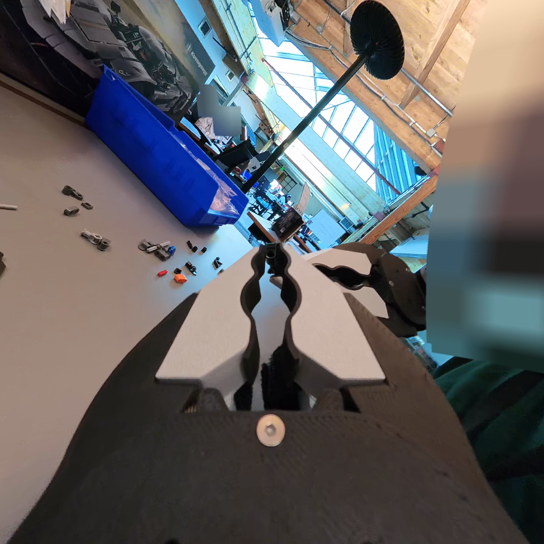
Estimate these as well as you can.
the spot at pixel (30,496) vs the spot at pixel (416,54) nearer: the spot at pixel (30,496)
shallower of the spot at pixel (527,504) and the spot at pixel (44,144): the spot at pixel (527,504)
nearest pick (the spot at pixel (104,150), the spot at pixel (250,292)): the spot at pixel (250,292)
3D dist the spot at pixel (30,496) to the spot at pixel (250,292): 128 millimetres
